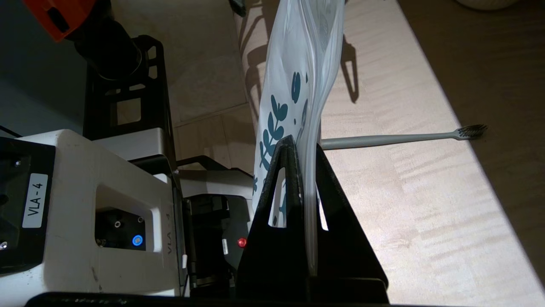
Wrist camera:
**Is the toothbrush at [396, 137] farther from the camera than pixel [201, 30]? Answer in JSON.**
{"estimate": false}

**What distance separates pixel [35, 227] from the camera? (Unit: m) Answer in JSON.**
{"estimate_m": 0.193}

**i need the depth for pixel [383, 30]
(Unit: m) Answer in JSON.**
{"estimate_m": 0.336}

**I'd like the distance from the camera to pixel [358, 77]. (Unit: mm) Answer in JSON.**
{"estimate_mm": 316}

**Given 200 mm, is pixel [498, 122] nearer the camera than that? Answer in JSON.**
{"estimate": false}

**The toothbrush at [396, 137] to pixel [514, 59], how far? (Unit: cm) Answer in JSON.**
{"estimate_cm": 16.8}

